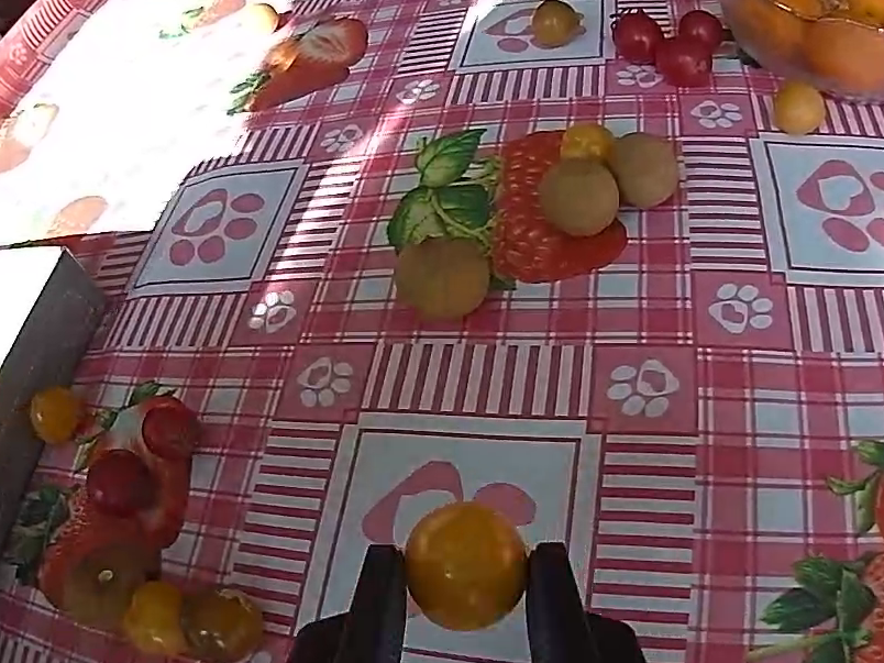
From the image, the width of the yellow tomato is estimated at 2.0cm.
The camera is separated from the yellow tomato by 10.5cm.
